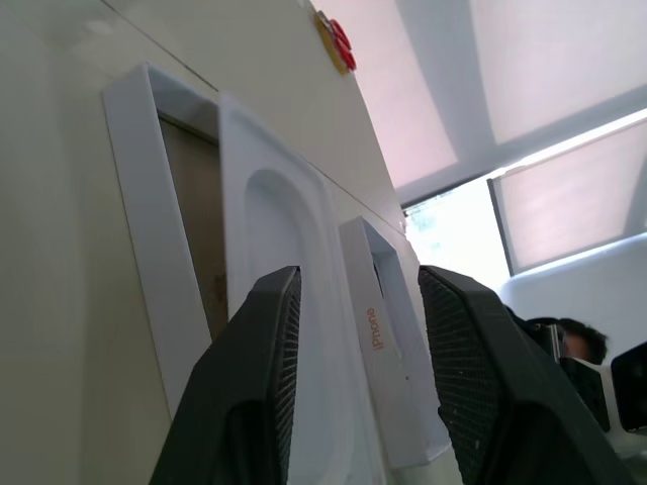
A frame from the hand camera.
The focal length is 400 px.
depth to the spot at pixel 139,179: 0.137 meters
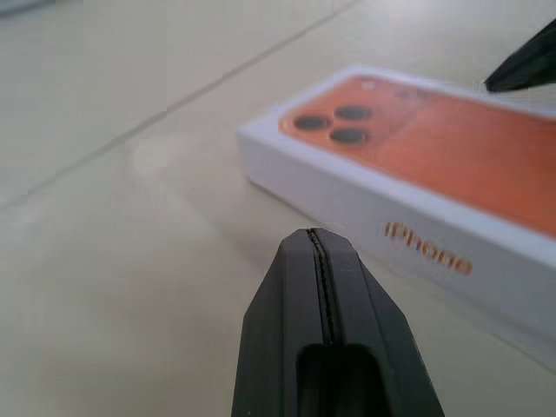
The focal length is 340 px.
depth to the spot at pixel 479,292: 0.115 meters
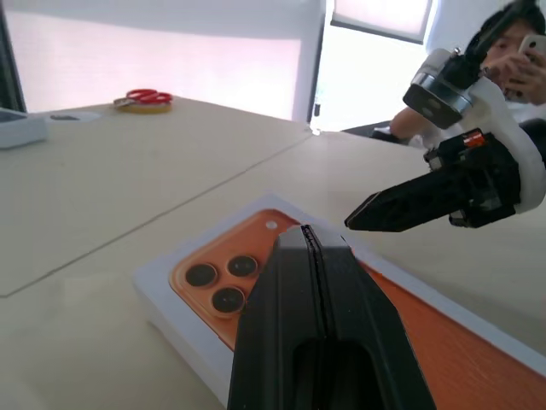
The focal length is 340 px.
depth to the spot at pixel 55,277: 0.214 meters
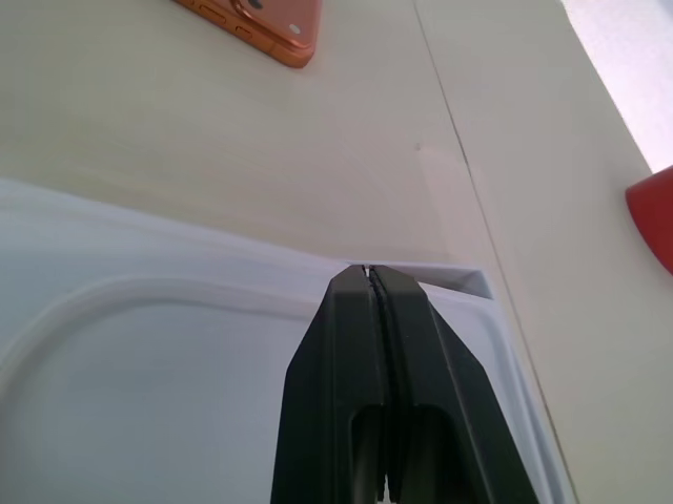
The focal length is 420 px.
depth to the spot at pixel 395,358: 0.065 meters
